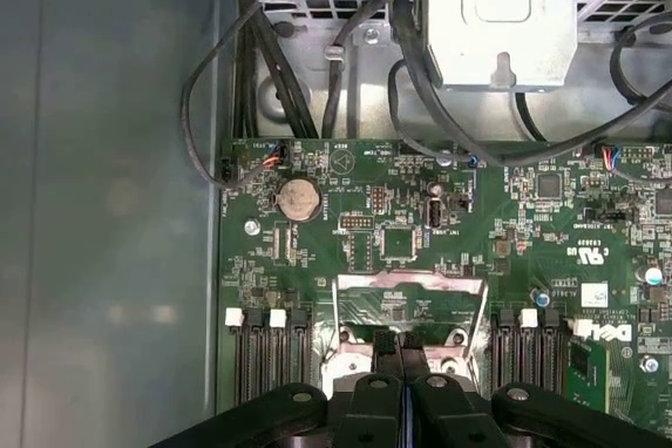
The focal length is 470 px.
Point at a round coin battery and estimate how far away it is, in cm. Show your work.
Location: (298, 199)
Edge pixels: (284, 184), (314, 214)
Size in pixels = √((314 − 284)² + (214 − 184)²) = 42 px
Physical size ≈ 2.1 cm
Depth = focal length × physical size ÷ size in pixels = 470 × 2.1 ÷ 42 = 23.5 cm
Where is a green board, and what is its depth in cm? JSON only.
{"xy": [516, 228], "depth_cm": 22.8}
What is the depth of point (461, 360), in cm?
21.8
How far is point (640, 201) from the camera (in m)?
0.226
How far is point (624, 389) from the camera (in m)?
0.223
